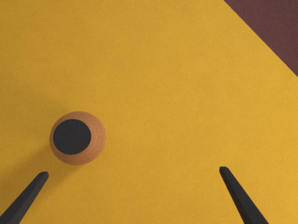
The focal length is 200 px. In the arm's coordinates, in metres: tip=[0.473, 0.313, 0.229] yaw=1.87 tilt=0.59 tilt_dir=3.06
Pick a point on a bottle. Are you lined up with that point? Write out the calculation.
Bottle: at (77, 138)
Spot straight below the gripper: (112, 151)
Gap right in the image ≈ -0.037 m
Gap up in the image ≈ 0.021 m
Image right, in the arm's axes = (cos(yaw), sin(yaw)) = (cos(1.87), sin(1.87)) = (-0.295, 0.956)
Image up, in the arm's axes = (-sin(yaw), cos(yaw)) = (-0.956, -0.295)
Move = gap right · image right + gap up · image up = -0.037 · (-0.295, 0.956) + 0.021 · (-0.956, -0.295) = (-0.009, -0.042) m
Goal = tip + move = (0.473, 0.313) + (-0.009, -0.042) = (0.464, 0.271) m
Distance to move = √((-0.009)² + (-0.042)²) = 0.043 m
Lined up (within 0.02 m)? 0.043 ≥ 0.02, so no
